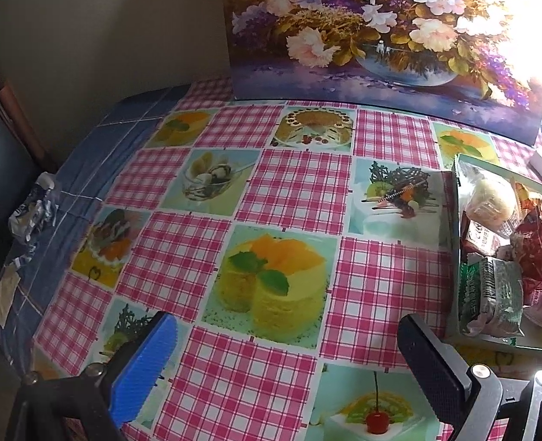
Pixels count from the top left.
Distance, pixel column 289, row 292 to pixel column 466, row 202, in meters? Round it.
Around 0.21 meters, point to point.
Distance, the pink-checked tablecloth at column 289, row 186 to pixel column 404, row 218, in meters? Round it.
Around 0.14 meters, point to point.
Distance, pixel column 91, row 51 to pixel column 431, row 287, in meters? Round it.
Around 0.98 meters, point to point.
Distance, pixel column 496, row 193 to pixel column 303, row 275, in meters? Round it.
Around 0.23 meters, point to point.
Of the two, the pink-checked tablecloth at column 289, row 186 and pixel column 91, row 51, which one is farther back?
Pixel column 91, row 51, it's more distant.
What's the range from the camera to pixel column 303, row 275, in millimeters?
Roughly 250 millimeters.
